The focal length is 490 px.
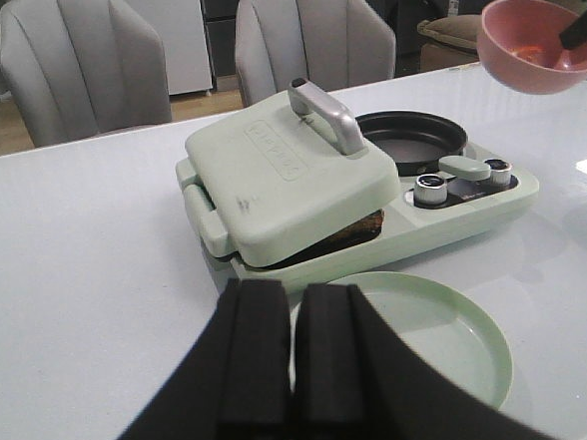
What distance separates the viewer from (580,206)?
59.5 cm

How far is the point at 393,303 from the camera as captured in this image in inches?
18.47

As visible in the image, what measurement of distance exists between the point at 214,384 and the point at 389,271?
1.368 ft

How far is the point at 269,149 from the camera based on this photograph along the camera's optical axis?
1.713 ft

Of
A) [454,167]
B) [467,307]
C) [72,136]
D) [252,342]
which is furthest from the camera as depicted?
[72,136]

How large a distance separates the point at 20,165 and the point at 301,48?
90.3cm

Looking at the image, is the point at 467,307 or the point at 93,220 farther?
the point at 93,220

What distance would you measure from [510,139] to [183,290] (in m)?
0.561

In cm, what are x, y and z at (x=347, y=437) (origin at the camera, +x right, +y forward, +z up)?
(0.9, 7.9, -3.4)

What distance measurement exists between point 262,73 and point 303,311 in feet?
4.399

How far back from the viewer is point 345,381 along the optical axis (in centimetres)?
8.5

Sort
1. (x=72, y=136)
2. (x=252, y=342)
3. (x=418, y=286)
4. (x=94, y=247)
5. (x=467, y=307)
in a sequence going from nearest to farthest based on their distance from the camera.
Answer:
(x=252, y=342) → (x=467, y=307) → (x=418, y=286) → (x=94, y=247) → (x=72, y=136)

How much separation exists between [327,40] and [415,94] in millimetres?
559

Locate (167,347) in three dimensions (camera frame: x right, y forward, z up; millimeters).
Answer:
(-114, 451, -115)

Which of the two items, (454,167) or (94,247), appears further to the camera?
(94,247)

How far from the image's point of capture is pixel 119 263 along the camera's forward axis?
1.843ft

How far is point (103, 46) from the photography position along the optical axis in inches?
63.61

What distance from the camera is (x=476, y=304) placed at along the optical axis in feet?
1.433

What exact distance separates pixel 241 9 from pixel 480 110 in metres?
0.790

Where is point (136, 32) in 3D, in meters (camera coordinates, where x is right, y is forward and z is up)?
(-0.513, 1.594, 0.613)

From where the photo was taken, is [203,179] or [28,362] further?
[203,179]

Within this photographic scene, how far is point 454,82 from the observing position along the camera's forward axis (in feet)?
3.361

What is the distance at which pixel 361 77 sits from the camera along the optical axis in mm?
1454
